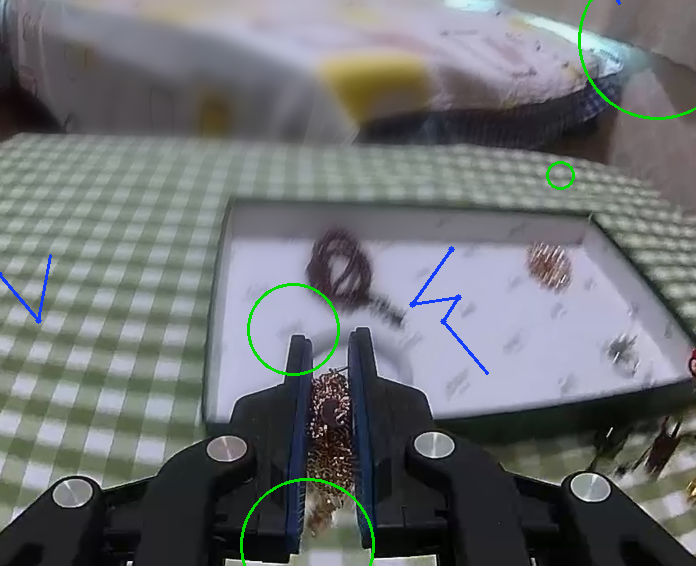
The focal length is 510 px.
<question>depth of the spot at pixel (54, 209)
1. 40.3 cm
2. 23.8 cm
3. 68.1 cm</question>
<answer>1. 40.3 cm</answer>
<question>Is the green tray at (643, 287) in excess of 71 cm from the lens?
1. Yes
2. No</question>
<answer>2. No</answer>
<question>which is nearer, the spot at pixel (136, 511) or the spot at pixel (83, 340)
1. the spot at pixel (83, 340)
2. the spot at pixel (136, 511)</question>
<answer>2. the spot at pixel (136, 511)</answer>
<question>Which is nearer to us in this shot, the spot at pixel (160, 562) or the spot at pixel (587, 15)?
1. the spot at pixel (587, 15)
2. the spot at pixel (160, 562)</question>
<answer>2. the spot at pixel (160, 562)</answer>
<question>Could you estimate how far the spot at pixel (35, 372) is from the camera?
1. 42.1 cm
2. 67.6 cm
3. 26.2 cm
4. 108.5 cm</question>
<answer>3. 26.2 cm</answer>
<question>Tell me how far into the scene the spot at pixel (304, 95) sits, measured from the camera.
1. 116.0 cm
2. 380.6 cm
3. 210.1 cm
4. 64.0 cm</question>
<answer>4. 64.0 cm</answer>
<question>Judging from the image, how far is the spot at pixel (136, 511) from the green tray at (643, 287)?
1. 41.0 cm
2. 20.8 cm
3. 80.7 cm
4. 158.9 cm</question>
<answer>1. 41.0 cm</answer>
